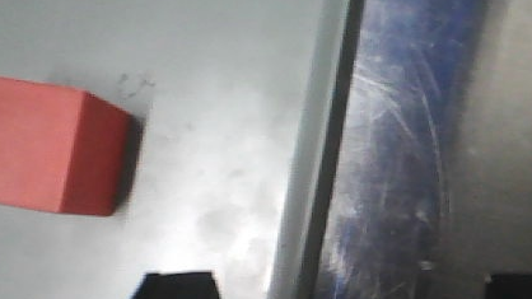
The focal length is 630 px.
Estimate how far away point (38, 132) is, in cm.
17.8
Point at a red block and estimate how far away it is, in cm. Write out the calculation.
Pixel: (32, 145)
Endpoints: (25, 206), (45, 84)
Span in the image = √((45 − 25)² + (206 − 84)²) = 124 px
Actual span ≈ 3.5 cm
Distance = focal length × actual span ÷ span in the image = 630 × 3.5 ÷ 124 = 17.8 cm
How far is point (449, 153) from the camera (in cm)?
21.1
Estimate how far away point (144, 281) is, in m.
0.114
